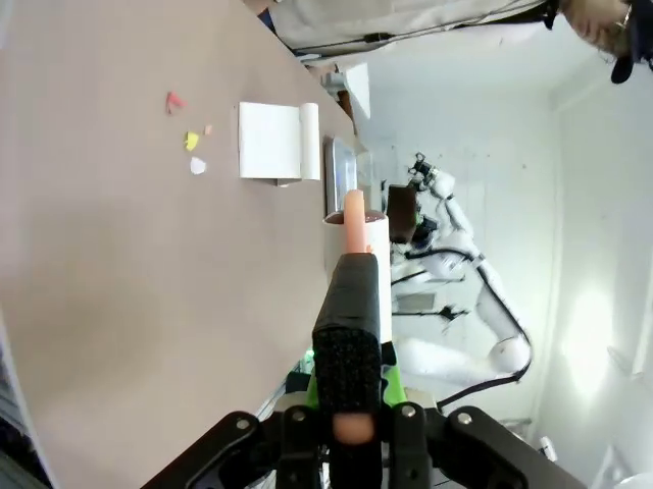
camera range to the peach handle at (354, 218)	7 in
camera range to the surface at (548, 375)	142 in
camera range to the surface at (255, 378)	20 in
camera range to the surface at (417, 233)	44 in
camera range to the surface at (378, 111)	158 in
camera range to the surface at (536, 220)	142 in
